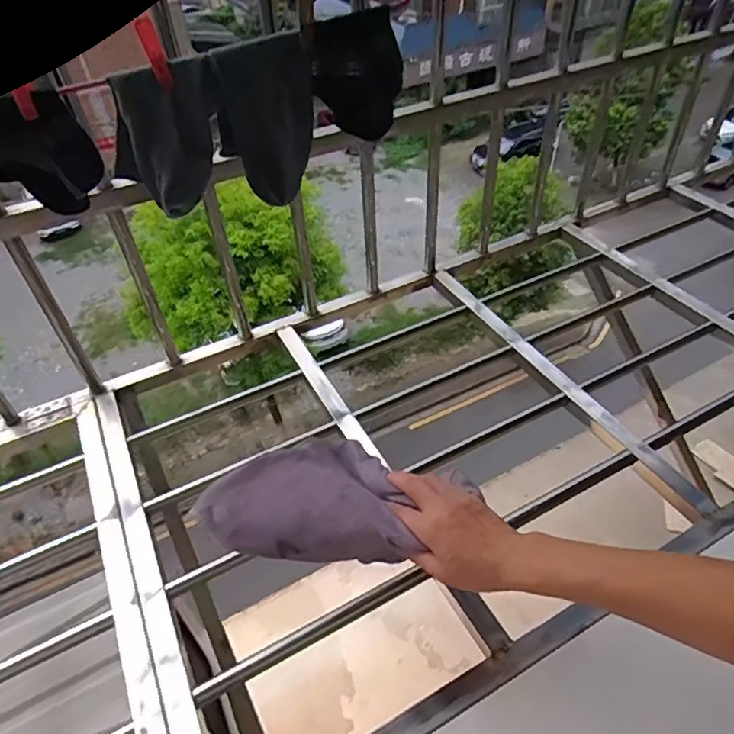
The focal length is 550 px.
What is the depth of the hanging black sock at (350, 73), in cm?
52.2
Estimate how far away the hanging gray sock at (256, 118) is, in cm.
52.3
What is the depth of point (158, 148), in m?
0.50
